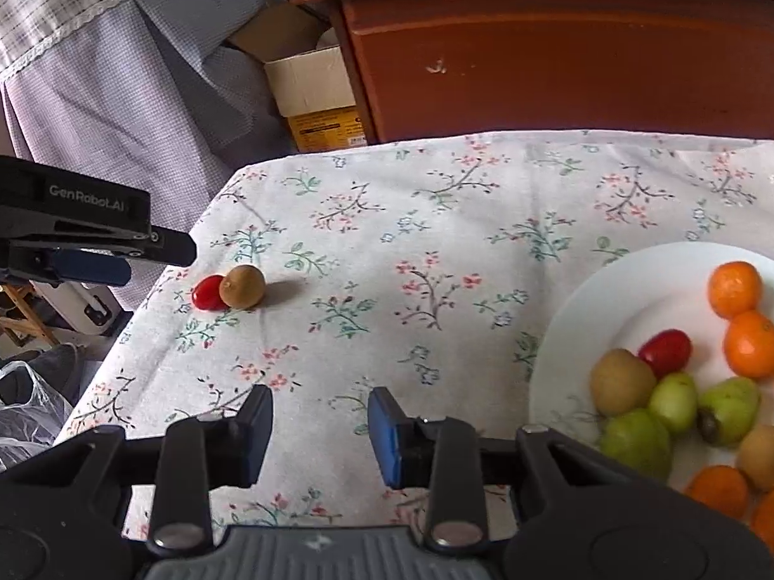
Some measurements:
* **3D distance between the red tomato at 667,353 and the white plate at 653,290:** 0.051 m.
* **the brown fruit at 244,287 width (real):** 0.029 m.
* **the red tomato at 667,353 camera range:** 0.162 m.
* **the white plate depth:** 0.199 m.
